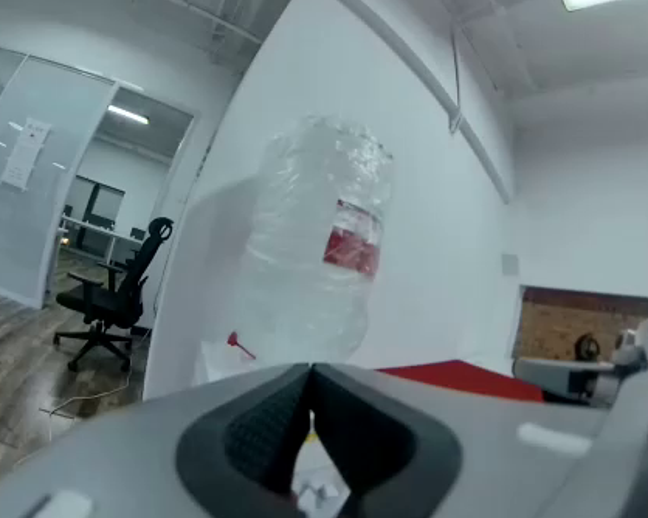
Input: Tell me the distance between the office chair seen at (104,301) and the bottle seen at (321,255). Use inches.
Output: Looks like 67.3 inches.
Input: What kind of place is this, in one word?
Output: Office
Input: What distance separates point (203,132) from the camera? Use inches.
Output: Close to 80.2 inches.
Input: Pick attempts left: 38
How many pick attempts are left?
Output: There are 38 pick attempts left.
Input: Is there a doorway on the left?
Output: Yes, there is one.
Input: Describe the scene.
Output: A dark gripper points into a white-walled room, with a large clear plastic container with a red label in front of it. On the left, a black office chair stands on a wood-look floor near an open doorway. Something flat and red is visible behind the gripper, and a brown panel is on the right.
